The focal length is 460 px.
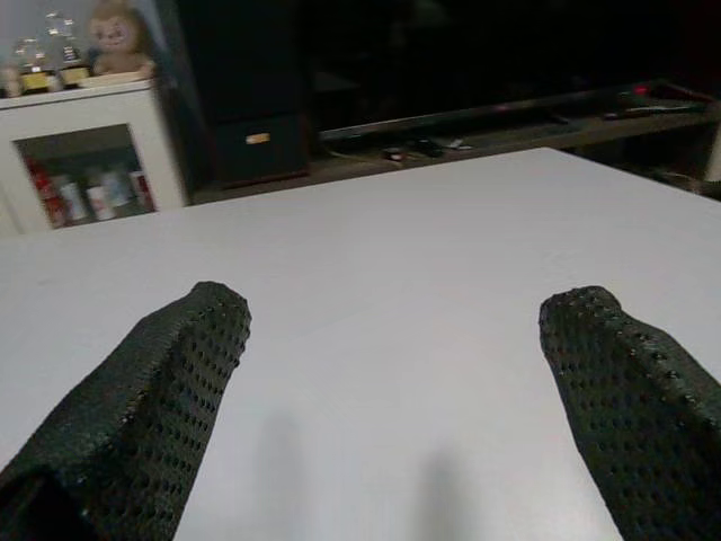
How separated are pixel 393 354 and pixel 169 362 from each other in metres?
0.237

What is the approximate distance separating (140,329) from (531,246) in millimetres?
388

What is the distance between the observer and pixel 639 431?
7.0 centimetres

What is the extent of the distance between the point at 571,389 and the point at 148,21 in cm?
133.7

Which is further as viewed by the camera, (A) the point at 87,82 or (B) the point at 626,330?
(A) the point at 87,82

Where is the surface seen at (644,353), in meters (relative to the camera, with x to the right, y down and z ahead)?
(0.044, 0.014, 0.071)

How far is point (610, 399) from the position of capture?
77 millimetres

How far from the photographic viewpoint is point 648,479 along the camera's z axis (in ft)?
0.223

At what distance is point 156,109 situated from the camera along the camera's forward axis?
3.156 ft

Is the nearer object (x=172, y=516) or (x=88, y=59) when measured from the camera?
(x=172, y=516)

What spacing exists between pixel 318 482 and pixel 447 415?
75 mm

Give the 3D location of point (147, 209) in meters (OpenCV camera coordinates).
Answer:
(-0.507, -0.131, 1.081)

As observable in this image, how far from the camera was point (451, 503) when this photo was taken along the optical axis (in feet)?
0.642

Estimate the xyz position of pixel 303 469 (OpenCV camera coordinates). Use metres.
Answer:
(-0.028, 0.100, 0.222)

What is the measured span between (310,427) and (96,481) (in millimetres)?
201

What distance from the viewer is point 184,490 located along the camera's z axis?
0.075 meters

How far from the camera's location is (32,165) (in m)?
0.969

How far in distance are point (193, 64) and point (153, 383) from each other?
41.23 inches

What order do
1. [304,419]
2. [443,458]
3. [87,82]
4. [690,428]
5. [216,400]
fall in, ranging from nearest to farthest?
[690,428], [216,400], [443,458], [304,419], [87,82]

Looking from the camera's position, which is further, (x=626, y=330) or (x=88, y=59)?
(x=88, y=59)

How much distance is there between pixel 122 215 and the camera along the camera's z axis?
3.514ft

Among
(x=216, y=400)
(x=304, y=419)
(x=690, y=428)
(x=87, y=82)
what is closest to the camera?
(x=690, y=428)

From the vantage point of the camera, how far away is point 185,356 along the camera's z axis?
0.074 meters
